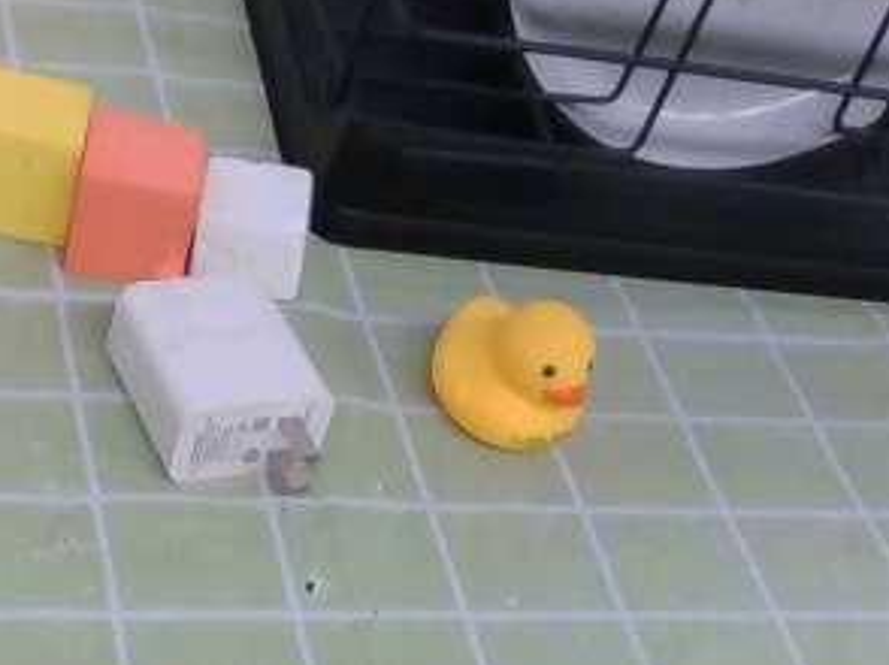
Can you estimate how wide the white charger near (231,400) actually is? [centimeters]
4.8 centimeters.
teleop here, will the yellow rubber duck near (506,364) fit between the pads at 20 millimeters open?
No.
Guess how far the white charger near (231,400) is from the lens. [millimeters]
482 millimeters.
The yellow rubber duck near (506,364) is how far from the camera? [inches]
20.7 inches.
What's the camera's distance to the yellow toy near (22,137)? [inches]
20.6 inches.
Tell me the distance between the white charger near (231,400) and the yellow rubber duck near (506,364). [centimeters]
9.0 centimeters.
